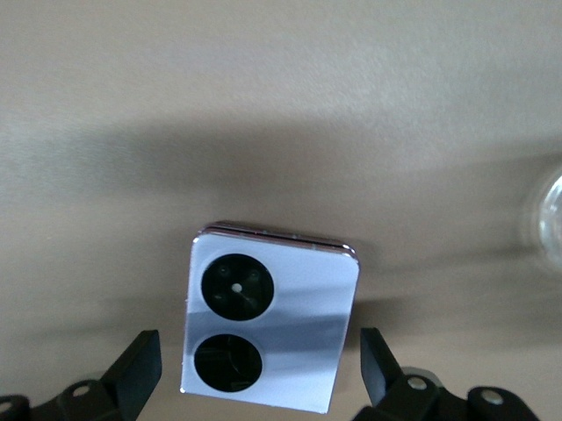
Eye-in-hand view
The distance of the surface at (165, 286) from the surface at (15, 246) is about 3 inches.
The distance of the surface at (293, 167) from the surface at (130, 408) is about 4 inches.
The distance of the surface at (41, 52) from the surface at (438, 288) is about 8 inches.
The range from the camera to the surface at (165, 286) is 7 inches.
